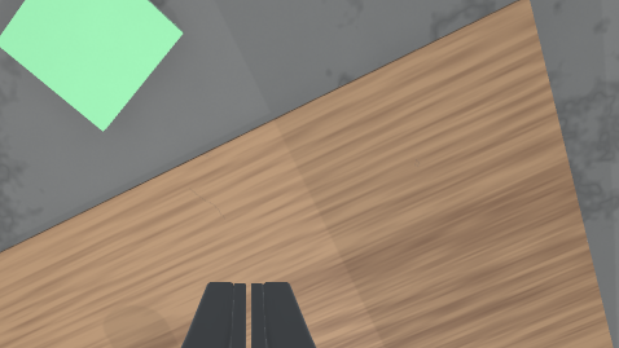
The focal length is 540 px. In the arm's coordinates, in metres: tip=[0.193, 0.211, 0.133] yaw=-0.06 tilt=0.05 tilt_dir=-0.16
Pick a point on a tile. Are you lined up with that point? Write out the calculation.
Tile: pixel (88, 32)
Where the gripper would land: (233, 168)
Gap right in the image ≈ -0.049 m
Gap up in the image ≈ 0.049 m
Image right, in the arm's axes = (cos(yaw), sin(yaw)) = (cos(-0.06), sin(-0.06)) = (0.998, -0.060)
Image up, in the arm's axes = (-sin(yaw), cos(yaw)) = (0.060, 0.998)
Move = gap right × image right + gap up × image up = -0.049 × (0.998, -0.060) + 0.049 × (0.060, 0.998) = (-0.046, 0.052) m
Target = tip + move = (0.193, 0.211) + (-0.046, 0.052) = (0.147, 0.263) m
Distance to move = √((-0.046)² + 0.052²) = 0.069 m
Lined up (within 0.02 m)? 0.069 ≥ 0.02, so no
